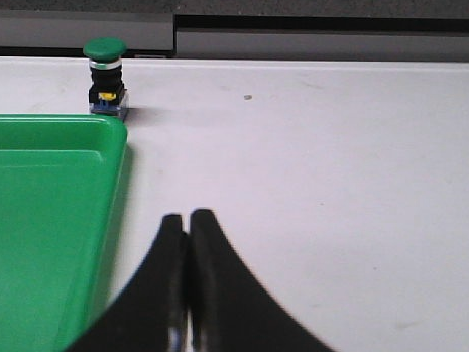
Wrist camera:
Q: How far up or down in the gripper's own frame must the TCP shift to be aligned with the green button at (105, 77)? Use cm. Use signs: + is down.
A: 5.4
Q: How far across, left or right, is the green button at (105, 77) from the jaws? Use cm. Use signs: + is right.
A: -7.6
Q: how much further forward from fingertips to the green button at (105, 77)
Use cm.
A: 33.0
